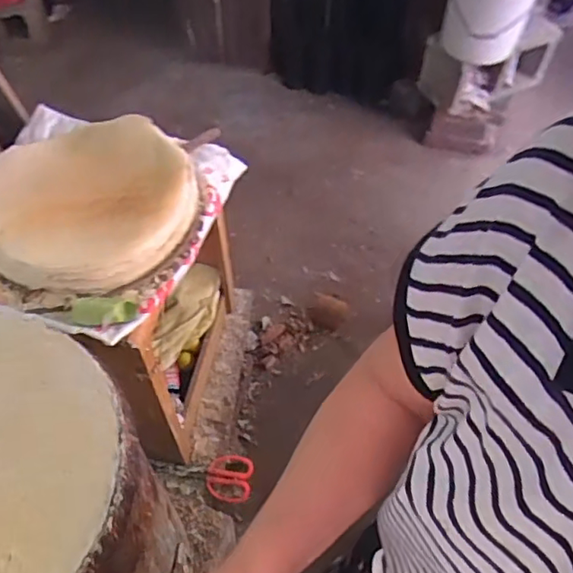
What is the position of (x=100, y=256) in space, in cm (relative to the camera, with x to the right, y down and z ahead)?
(-29.2, -4.5, 89.2)

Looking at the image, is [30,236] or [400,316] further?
[30,236]

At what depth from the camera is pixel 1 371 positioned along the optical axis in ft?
1.95

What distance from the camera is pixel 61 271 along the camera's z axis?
0.88 m

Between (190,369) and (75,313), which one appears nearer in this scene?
(75,313)

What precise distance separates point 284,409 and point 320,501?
43.83 inches

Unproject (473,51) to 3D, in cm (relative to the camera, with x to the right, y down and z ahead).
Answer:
(56.7, -70.9, 194.2)

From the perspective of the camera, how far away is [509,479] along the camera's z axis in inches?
10.51

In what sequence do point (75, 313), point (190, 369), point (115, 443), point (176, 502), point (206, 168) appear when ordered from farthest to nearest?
point (190, 369) > point (206, 168) > point (176, 502) > point (75, 313) > point (115, 443)

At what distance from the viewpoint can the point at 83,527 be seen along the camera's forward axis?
494 millimetres

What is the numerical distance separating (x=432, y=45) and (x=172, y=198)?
135.4cm

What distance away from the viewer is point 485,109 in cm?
204.8

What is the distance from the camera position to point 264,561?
1.328ft

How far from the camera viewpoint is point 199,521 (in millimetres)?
959

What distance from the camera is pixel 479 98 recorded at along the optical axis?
203.1 cm

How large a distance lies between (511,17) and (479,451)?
1783 millimetres

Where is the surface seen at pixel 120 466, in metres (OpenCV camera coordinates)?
(-0.163, 0.177, 0.537)

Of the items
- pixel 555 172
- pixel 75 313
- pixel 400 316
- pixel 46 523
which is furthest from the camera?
pixel 75 313

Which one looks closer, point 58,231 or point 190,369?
point 58,231

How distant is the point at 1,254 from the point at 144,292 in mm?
243

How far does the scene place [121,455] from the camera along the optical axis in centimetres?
54.3

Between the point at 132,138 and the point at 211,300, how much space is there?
44.8 cm

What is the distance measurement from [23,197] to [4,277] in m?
0.16
